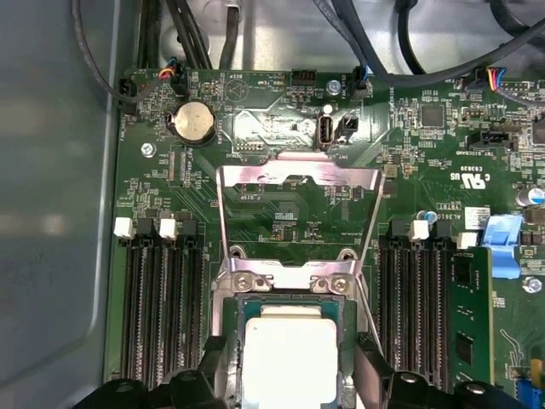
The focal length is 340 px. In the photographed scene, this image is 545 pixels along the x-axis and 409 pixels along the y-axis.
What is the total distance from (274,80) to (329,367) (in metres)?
0.14

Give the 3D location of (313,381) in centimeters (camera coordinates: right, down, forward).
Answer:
(2.0, 8.0, 15.5)

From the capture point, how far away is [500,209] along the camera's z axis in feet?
0.56

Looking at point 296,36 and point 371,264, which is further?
point 296,36

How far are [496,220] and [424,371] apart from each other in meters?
0.08

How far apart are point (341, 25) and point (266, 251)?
0.340 feet

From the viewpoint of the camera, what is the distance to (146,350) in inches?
6.39

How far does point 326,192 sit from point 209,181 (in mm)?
60

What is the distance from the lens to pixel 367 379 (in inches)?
4.65

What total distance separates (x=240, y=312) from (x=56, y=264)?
8.1 cm

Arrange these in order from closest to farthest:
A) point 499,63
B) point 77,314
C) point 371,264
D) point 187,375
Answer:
point 187,375
point 77,314
point 371,264
point 499,63

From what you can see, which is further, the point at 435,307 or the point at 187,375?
the point at 435,307

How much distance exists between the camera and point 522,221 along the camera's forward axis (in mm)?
170

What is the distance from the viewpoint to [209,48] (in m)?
0.20

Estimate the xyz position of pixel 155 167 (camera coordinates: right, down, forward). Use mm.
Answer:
(-59, -21, 172)

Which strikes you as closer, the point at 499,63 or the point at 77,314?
the point at 77,314

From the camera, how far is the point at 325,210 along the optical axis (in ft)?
0.56

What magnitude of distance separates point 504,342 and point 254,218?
13.8 centimetres

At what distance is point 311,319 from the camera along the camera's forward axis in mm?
157

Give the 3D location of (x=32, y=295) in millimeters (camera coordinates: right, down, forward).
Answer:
(-83, 31, 117)

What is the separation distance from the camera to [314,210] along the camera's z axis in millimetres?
170

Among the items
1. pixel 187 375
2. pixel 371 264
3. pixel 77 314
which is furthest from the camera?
pixel 371 264

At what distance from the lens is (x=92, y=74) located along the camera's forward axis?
5.96 inches
